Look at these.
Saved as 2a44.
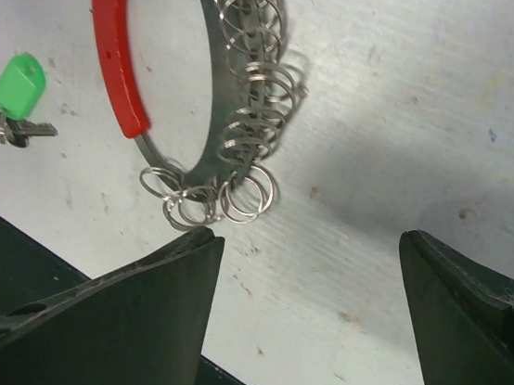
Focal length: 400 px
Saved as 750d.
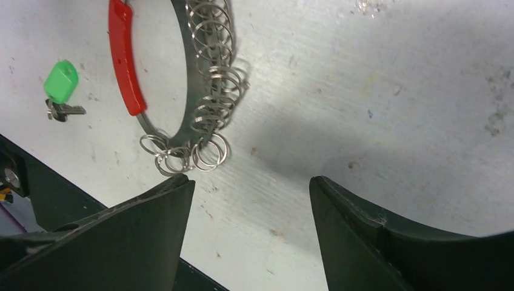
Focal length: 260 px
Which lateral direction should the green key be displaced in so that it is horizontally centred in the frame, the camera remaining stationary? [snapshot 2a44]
Right

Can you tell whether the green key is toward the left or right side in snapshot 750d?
Left

